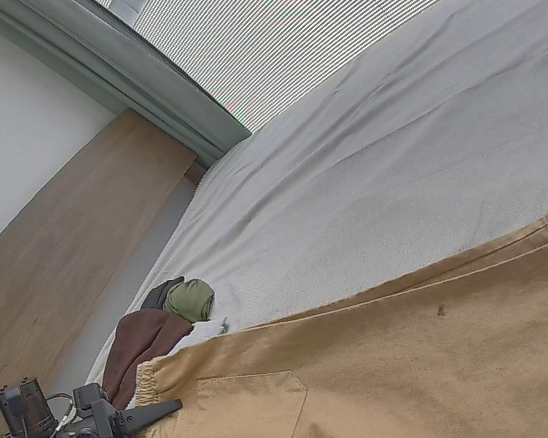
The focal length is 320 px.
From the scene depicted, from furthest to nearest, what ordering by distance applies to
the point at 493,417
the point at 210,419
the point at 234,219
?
the point at 234,219 > the point at 210,419 > the point at 493,417

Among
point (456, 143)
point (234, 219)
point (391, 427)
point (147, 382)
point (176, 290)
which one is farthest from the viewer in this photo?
point (234, 219)

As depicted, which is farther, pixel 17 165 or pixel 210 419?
pixel 17 165

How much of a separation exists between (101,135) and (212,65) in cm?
53.5

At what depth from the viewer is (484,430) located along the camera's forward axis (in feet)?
0.47

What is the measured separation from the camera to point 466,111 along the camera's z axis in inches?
15.73

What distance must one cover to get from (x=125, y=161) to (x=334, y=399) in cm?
124.1

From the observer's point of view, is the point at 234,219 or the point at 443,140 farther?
the point at 234,219

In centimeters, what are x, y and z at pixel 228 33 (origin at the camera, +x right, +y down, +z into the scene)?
(-15.5, -72.7, 119.5)

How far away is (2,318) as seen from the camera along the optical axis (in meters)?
0.69

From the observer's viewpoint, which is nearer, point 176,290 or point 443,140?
point 443,140

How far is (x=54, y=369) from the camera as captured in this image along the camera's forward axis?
72.2 centimetres

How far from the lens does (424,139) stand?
1.403 feet

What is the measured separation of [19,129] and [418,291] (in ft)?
4.58

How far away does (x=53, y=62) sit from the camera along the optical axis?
3.998 ft

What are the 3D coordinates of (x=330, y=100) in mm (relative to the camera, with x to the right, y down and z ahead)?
(155, -321, 875)

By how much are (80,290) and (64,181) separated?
1.352 feet

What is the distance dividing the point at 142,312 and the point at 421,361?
1.796 ft

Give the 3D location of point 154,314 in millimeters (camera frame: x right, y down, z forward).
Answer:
(-225, 177, 564)

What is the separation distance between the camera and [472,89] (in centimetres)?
42.2

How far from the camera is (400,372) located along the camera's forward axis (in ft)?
0.70

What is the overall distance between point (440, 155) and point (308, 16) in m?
0.97

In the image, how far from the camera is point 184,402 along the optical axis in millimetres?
316
